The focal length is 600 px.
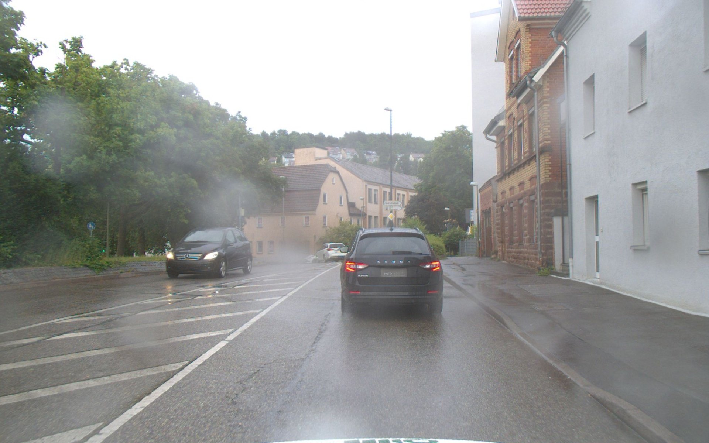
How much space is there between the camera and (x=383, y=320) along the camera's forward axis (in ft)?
31.3

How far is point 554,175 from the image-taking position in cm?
1862

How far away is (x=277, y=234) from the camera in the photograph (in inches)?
2980

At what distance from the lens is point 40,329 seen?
28.7ft

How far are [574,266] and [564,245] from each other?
1.76 meters

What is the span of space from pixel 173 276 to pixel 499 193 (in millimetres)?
14927

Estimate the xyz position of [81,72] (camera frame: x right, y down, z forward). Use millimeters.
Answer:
(-10125, -5023, 21684)

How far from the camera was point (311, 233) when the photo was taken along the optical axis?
2882 inches

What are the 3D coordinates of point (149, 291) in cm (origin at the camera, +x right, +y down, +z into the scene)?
(-496, 164, 1400)

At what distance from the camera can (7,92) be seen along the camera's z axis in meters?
17.8

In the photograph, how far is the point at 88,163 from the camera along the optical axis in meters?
17.2

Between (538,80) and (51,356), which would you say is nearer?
(51,356)

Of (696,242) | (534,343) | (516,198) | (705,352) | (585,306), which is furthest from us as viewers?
(516,198)

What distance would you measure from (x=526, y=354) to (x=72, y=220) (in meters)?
15.5

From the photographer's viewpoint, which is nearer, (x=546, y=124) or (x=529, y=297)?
(x=529, y=297)

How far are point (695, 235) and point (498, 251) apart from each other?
19.6m

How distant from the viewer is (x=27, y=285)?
14.4 metres

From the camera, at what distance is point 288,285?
621 inches

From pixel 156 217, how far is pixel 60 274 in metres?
17.8

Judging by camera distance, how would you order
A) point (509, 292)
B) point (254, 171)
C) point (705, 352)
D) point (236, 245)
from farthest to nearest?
point (254, 171)
point (236, 245)
point (509, 292)
point (705, 352)

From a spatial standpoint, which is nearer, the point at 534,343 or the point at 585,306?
the point at 534,343

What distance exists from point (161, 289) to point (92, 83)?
8659mm

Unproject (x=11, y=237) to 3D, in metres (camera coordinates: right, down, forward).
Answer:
(-9.06, 0.47, 15.48)
